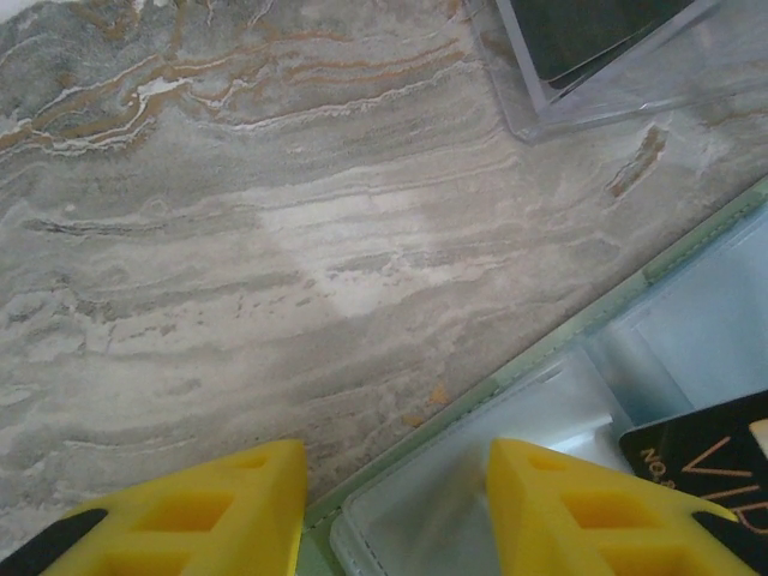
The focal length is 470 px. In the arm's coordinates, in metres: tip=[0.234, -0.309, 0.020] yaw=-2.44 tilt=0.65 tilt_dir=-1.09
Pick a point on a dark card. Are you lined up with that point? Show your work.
Dark card: pixel (708, 453)
Going straight down, the gripper lands at: (391, 460)
Gap right in the image ≈ 0.056 m
Gap up in the image ≈ 0.003 m
Image right, in the arm's axes = (cos(yaw), sin(yaw)) = (cos(-2.44), sin(-2.44)) = (-0.764, -0.645)
Image up, in the arm's axes = (-sin(yaw), cos(yaw)) = (0.645, -0.764)
Move = gap right × image right + gap up × image up = 0.056 × (-0.764, -0.645) + 0.003 × (0.645, -0.764) = (-0.041, -0.038) m
New position = tip + move = (0.234, -0.309) + (-0.041, -0.038) = (0.193, -0.347) m
Distance to move = √((-0.041)² + (-0.038)²) = 0.056 m
Lined up (within 0.02 m)? 0.056 ≥ 0.02, so no
